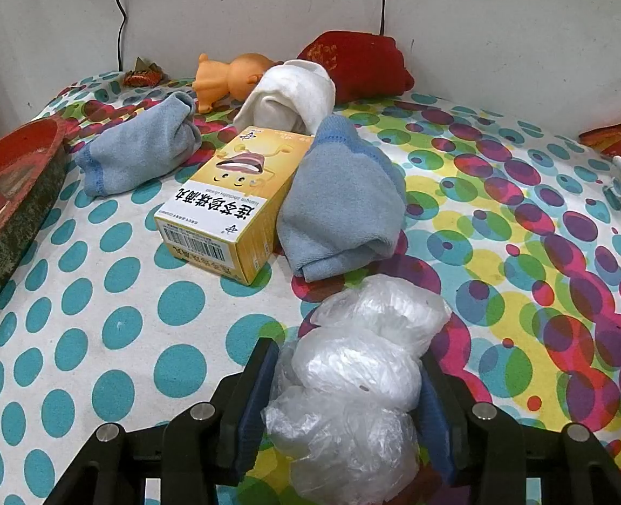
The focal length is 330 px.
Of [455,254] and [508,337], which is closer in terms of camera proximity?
[508,337]

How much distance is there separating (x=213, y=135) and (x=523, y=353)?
25.3 centimetres

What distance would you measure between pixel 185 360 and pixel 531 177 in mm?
240

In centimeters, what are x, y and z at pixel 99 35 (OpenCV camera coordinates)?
(-32.9, -32.6, 34.7)

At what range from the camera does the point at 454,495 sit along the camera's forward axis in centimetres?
8.5

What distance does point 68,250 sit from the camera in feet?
0.58

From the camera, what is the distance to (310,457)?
7.7cm

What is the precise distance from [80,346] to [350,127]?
17.2cm

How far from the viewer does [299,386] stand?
90mm

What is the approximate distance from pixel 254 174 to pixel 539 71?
0.26 metres

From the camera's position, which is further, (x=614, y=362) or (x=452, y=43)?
(x=452, y=43)

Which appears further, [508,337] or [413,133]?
[413,133]

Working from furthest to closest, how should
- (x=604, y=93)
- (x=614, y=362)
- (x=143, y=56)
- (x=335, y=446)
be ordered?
(x=143, y=56), (x=604, y=93), (x=614, y=362), (x=335, y=446)

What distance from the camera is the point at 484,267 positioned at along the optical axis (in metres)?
0.15

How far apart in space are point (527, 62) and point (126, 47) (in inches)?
19.30

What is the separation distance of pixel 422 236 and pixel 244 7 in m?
0.30

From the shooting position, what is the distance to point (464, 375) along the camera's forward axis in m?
0.12

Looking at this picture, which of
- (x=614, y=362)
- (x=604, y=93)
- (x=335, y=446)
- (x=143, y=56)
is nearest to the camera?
(x=335, y=446)

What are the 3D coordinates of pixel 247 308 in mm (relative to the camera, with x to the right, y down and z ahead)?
(-28, 24, 144)

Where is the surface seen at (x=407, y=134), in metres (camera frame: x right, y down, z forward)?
(0.071, -0.089, 0.231)

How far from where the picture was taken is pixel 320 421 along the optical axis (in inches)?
3.14

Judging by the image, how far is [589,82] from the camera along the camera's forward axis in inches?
7.49

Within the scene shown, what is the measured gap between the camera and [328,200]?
133mm
